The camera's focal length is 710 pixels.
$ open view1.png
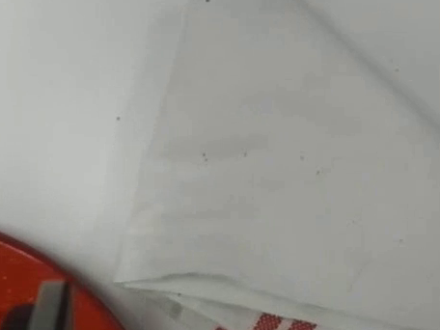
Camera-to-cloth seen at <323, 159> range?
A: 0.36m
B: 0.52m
A

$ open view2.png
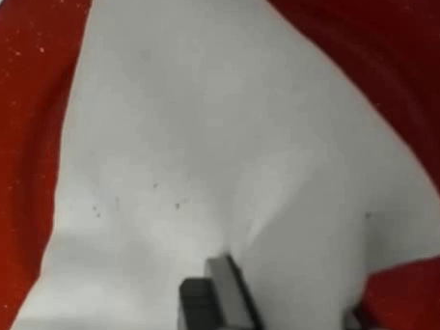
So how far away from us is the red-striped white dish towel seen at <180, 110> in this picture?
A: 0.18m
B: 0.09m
A

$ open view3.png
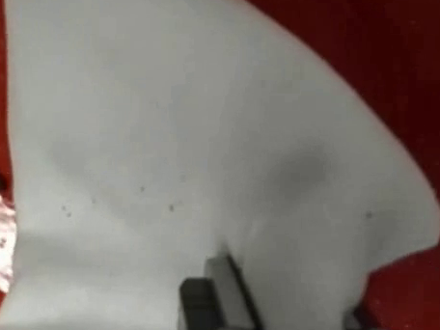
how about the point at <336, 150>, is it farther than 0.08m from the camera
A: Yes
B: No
A

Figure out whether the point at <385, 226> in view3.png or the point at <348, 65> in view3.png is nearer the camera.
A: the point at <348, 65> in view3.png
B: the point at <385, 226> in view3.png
B

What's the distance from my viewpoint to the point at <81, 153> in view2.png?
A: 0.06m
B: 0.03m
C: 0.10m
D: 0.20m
D

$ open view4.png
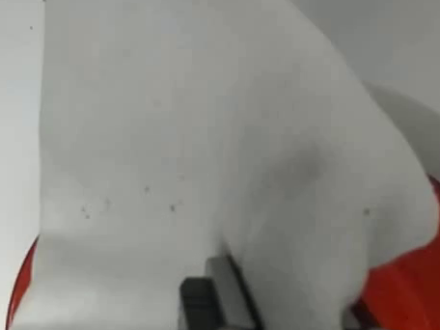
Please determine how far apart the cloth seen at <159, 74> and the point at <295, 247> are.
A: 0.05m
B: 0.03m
A

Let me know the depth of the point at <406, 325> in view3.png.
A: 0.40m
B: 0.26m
B

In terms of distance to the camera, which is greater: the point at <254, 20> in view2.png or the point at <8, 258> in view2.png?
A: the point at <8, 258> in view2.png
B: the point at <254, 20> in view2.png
A

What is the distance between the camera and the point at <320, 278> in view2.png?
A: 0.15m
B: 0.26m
A

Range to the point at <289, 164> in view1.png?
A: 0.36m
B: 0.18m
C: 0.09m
A

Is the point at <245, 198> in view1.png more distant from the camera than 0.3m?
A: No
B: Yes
B

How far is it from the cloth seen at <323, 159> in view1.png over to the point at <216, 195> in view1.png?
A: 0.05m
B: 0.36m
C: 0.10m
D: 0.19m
A

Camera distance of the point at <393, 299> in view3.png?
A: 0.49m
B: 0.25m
B

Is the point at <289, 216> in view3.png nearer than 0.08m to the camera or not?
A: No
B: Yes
A

